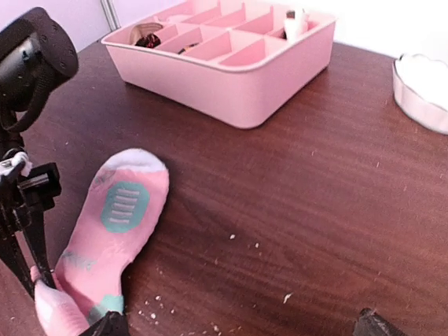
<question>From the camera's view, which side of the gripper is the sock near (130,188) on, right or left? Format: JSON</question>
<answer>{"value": "left"}</answer>
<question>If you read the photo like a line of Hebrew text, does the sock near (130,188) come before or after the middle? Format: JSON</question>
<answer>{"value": "after"}</answer>
